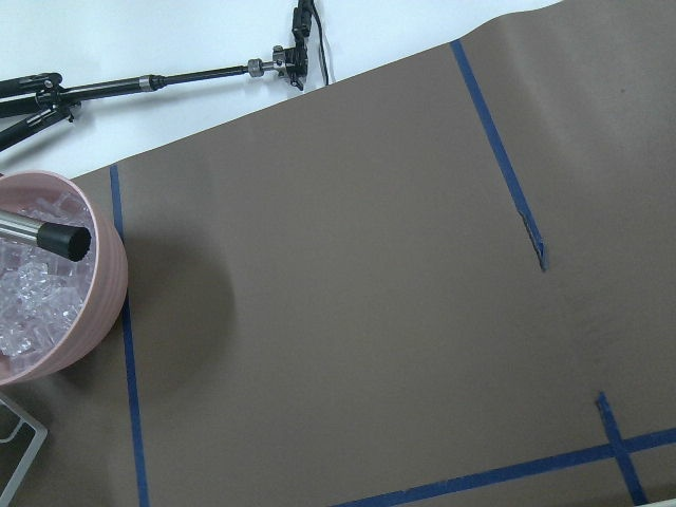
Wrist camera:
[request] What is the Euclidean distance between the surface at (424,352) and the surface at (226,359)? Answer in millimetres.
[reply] 185 millimetres
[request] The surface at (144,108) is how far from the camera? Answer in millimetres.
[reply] 712 millimetres
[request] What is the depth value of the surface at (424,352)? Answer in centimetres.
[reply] 42.3 centimetres
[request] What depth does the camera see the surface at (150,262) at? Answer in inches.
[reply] 20.3 inches
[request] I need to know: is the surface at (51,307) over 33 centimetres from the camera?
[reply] yes
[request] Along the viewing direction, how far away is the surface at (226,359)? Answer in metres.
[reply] 0.464 metres
